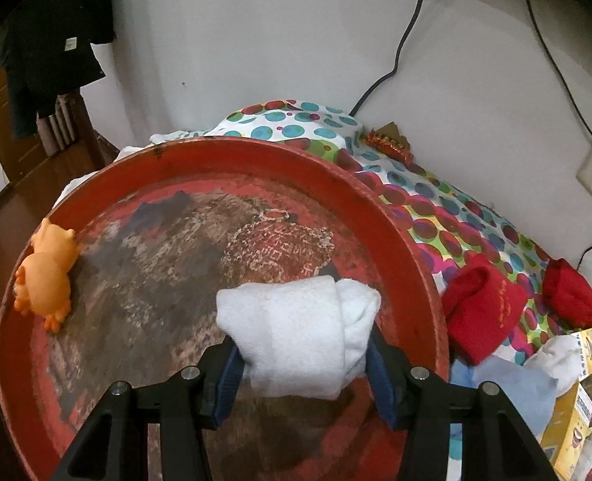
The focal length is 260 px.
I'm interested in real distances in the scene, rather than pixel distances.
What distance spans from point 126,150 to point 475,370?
70.8 cm

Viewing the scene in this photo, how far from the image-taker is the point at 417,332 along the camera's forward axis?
0.418 ft

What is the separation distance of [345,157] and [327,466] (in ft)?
0.88

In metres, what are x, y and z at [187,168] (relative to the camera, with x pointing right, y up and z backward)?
(-0.105, 0.071, -0.226)

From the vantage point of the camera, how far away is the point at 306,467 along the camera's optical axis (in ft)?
0.31

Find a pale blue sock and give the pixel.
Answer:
[515,381]

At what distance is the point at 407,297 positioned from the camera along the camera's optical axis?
0.473 ft

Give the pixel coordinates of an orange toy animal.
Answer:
(47,280)

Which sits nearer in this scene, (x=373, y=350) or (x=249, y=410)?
(x=373, y=350)

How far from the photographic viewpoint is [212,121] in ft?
1.66

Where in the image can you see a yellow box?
[575,429]

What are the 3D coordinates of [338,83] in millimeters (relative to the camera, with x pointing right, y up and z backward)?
(55, 212, -294)

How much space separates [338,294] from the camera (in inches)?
3.94

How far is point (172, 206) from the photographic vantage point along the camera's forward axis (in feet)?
0.69

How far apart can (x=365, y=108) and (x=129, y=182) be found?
290 mm

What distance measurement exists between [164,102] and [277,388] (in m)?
0.77

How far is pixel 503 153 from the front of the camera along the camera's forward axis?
0.675 feet

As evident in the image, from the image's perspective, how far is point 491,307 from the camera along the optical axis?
11.5 cm

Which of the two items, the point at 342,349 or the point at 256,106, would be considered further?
the point at 256,106

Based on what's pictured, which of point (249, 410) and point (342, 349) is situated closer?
point (342, 349)

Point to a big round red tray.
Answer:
(403,234)

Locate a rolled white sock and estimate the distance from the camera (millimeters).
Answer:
[300, 334], 89 millimeters
